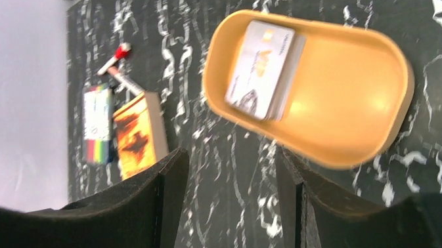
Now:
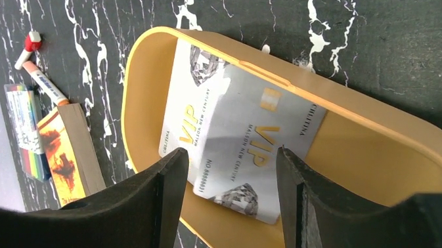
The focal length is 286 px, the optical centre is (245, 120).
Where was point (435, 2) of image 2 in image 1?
[413, 4]
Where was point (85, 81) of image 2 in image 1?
[165, 76]
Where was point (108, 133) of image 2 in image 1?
[181, 113]
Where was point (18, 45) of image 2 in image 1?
[102, 57]
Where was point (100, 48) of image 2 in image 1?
[185, 50]
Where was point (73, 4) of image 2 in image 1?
[168, 22]
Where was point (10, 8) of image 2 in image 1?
[103, 30]
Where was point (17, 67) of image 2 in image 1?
[100, 72]
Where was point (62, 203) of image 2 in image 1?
[124, 177]
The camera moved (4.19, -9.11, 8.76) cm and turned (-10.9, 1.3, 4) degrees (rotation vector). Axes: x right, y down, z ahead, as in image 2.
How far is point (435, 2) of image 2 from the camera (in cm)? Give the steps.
Match in image 1: (413, 4)
Lens distortion: small
Without the rotation = (413, 4) rotated by (10.9, -1.3, -4) degrees = (411, -76)
Shift in y = -76 − 2 = -78 px
Pixels from centre = -76 − 120 = -196 px
Depth = (focal length × move down − pixels from centre × move ahead) / shift = (286 × (-9.11) − (-196) × 8.76) / (-78) = (-2605.46 − (-1716.96)) / (-78) = -888.5 / (-78) = 11.4 cm
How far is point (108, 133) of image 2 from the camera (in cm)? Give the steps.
Match in image 1: (181, 113)
Lens distortion: small
Without the rotation = (181, 113) rotated by (10.9, -1.3, -4) degrees = (170, 62)
Shift in y = 62 − 133 = -71 px
Pixels from centre = 62 − 120 = -58 px
Depth = (focal length × move down − pixels from centre × move ahead) / shift = (286 × (-9.11) − (-58) × 8.76) / (-71) = (-2605.46 − (-508.08)) / (-71) = -2097.38 / (-71) = 29.5 cm
